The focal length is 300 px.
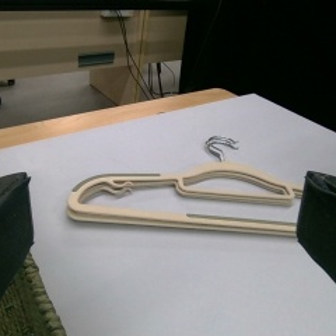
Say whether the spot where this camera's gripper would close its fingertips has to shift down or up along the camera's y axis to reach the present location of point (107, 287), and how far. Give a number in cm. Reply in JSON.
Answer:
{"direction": "down", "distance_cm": 10.3}

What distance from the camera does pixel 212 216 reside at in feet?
1.206

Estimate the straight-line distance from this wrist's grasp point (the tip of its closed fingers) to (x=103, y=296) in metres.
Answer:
0.195

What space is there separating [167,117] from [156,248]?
1.047 feet

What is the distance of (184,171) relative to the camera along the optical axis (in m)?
0.442

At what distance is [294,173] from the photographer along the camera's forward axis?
1.599 feet

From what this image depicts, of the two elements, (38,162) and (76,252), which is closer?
(76,252)

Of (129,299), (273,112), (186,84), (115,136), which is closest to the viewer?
(129,299)

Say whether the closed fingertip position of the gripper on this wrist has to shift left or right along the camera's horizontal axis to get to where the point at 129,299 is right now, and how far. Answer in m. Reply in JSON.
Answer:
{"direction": "left", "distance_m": 0.031}

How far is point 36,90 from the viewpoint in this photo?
79.61 inches

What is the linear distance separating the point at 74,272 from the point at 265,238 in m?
0.215

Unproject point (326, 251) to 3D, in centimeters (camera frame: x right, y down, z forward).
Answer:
(4.3, 2.3, 8.9)

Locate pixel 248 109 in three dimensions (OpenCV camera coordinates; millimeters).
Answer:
(167, -122, 662)

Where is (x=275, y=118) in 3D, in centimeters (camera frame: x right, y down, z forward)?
(21.5, -10.1, 64.5)

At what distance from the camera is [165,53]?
183.1 cm

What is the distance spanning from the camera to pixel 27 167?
15.54 inches

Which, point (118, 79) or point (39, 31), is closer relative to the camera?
point (39, 31)

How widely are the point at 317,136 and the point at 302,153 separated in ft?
0.285

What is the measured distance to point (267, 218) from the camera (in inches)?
15.34

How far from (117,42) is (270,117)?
1206 mm

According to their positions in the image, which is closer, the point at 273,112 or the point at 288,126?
the point at 288,126

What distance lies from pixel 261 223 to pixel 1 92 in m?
2.035

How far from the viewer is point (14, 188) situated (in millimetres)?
79

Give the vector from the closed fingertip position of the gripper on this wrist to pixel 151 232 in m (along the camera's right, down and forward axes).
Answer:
(-0.015, 0.065, 0.225)

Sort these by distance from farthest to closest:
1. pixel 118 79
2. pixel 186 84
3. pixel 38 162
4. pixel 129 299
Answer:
1. pixel 118 79
2. pixel 186 84
3. pixel 38 162
4. pixel 129 299

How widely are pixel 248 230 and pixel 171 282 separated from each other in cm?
12.0

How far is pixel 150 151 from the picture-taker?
1.556ft
